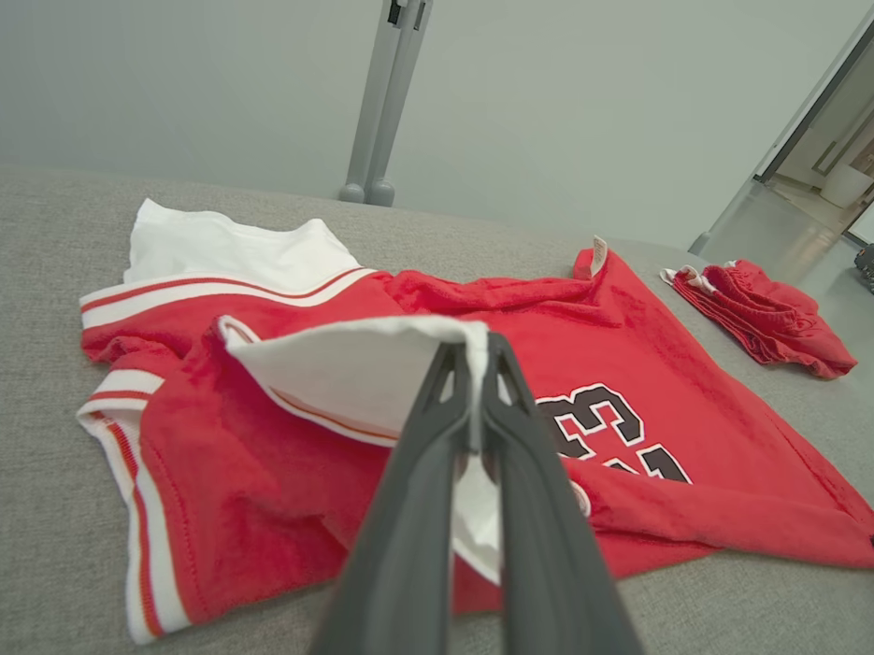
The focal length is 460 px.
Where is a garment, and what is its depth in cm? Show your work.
Pixel: (762, 309)
Edges: (710, 265), (837, 376)
Span in pixels = √((837 − 710)² + (376 − 265)²) = 169 px
Real span ≈ 16.4 cm
Distance from the camera = focal length × real span / span in pixels = 460 × 16.4 / 169 = 44.6 cm
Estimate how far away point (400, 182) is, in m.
0.737
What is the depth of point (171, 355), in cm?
18.2
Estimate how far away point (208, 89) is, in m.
0.533
